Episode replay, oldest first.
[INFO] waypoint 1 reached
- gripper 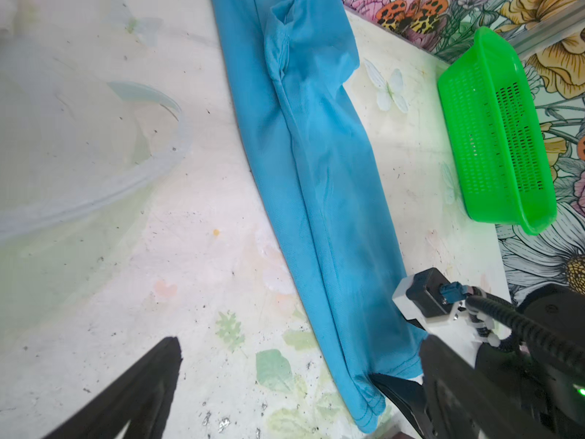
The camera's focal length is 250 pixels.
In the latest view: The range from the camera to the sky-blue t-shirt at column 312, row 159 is 29 centimeters.
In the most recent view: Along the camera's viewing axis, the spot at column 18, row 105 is 17 centimeters out.
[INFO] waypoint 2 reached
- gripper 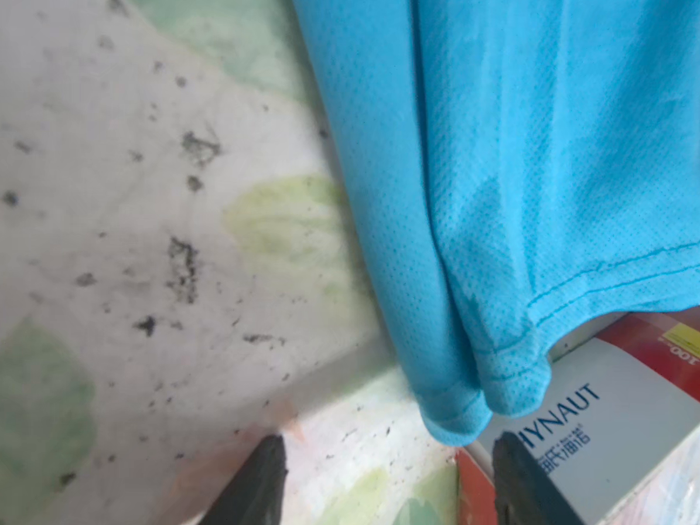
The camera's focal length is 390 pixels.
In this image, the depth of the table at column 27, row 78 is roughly 6 centimeters.
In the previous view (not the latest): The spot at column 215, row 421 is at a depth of 21 centimeters.
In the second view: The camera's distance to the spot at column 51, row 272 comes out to 7 centimeters.
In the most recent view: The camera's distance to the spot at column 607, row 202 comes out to 11 centimeters.
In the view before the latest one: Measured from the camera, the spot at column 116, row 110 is 20 centimeters away.
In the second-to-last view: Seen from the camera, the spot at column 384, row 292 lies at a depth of 32 centimeters.
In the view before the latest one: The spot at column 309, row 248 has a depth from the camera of 28 centimeters.
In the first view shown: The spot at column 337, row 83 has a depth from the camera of 32 centimeters.
